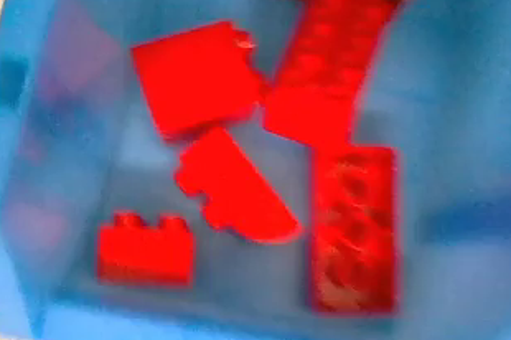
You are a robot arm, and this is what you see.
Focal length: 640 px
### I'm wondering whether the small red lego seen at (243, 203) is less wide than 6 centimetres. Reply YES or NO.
YES.

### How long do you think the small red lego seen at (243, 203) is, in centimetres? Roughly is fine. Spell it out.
Four centimetres.

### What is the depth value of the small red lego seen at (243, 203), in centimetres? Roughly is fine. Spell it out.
Twenty-three centimetres.

